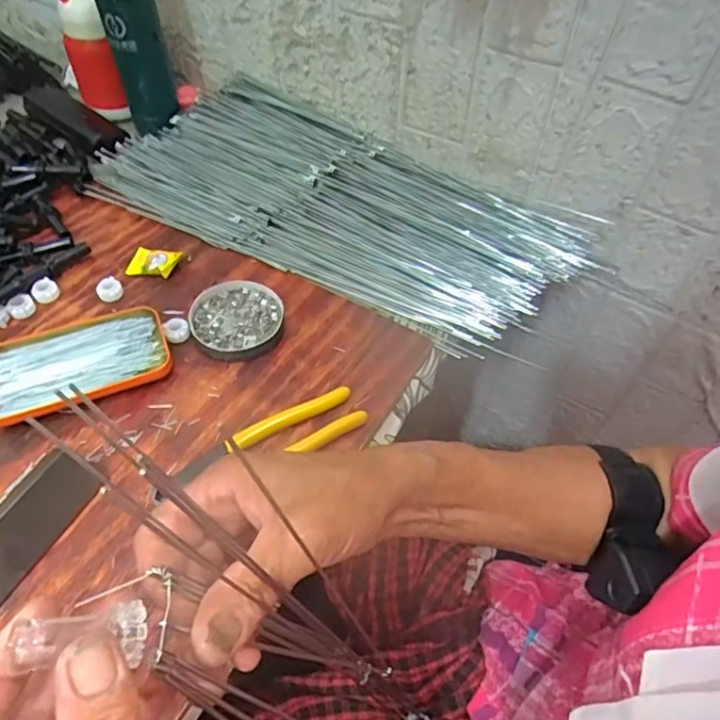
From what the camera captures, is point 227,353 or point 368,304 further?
point 368,304

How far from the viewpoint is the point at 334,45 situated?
586mm

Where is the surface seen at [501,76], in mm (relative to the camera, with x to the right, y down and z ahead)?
(131, -262, 514)

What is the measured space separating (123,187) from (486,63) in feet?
1.31

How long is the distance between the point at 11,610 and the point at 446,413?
696 millimetres

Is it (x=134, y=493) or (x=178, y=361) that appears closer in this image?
(x=134, y=493)

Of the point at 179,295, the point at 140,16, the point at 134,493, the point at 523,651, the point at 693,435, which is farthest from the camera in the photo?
the point at 693,435

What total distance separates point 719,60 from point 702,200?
12.1 cm

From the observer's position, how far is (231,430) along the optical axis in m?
0.44

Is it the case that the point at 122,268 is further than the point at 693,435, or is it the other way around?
the point at 693,435

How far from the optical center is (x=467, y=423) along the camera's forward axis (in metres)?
0.94

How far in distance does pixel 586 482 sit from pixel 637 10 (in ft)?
1.22

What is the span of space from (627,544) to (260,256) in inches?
16.10

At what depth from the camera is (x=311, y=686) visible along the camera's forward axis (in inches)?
19.20

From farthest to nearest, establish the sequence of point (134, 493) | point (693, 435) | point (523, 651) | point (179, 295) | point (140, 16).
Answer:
point (693, 435) > point (140, 16) > point (179, 295) > point (523, 651) > point (134, 493)

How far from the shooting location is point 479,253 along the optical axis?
0.56 metres

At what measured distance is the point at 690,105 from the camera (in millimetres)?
449

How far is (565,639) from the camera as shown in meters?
0.45

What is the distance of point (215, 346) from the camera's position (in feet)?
1.57

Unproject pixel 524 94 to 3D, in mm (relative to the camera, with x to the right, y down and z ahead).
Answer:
(151, -244, 509)

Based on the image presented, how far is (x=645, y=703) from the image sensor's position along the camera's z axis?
0.719ft

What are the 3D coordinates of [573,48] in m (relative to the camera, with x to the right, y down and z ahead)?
(0.184, -0.268, 0.478)

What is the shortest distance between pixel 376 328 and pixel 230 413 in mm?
152
